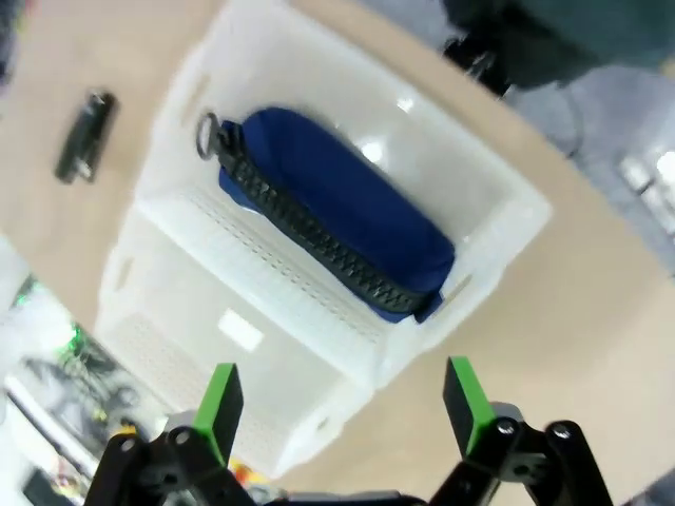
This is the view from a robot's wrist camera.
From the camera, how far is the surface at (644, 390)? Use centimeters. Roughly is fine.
The surface at (644, 390) is at a depth of 33 centimeters.
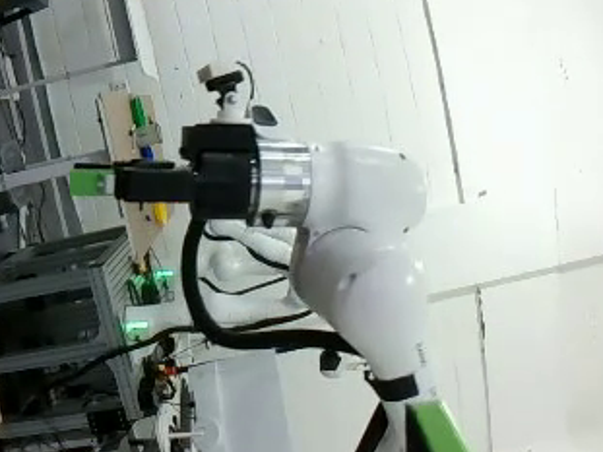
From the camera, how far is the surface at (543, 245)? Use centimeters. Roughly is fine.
The surface at (543, 245) is at a depth of 388 centimeters.
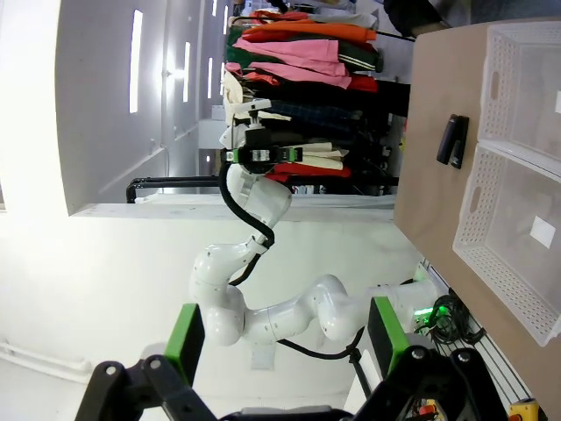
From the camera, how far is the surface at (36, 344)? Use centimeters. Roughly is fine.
The surface at (36, 344) is at a depth of 210 centimeters.
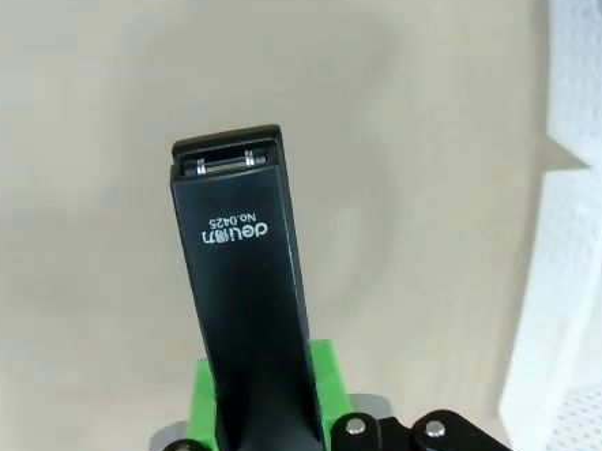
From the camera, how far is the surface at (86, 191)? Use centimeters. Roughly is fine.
The surface at (86, 191) is at a depth of 24 centimeters.
